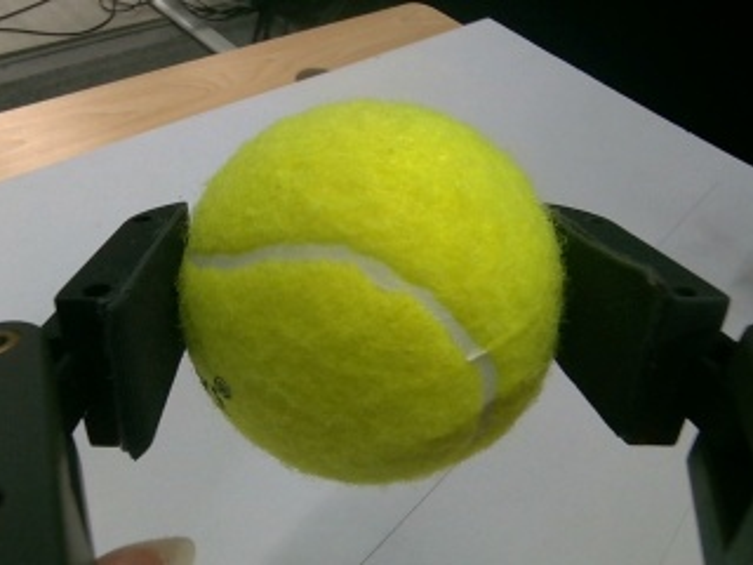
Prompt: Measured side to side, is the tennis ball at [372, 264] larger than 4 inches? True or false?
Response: False

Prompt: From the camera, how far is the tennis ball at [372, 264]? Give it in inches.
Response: 2.9 inches

